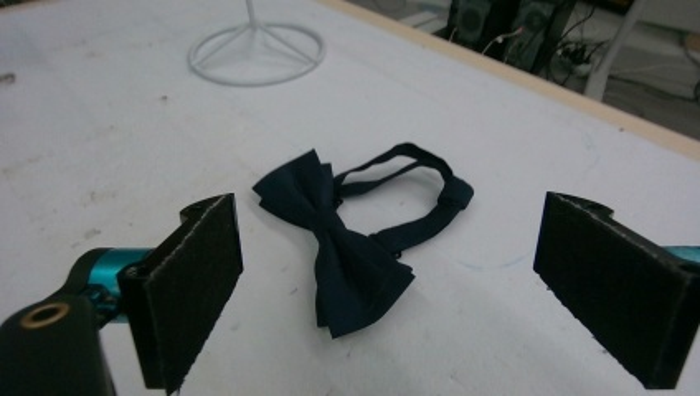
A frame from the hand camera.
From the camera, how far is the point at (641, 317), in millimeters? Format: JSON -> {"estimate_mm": 66}
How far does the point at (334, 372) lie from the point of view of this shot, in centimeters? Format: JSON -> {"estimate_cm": 16.1}
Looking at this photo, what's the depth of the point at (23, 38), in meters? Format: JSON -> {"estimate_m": 0.383}
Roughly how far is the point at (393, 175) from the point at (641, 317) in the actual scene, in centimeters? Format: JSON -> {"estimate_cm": 17.7}
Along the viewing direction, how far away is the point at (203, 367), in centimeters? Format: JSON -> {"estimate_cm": 16.1}
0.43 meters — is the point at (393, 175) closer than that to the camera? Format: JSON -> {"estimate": true}
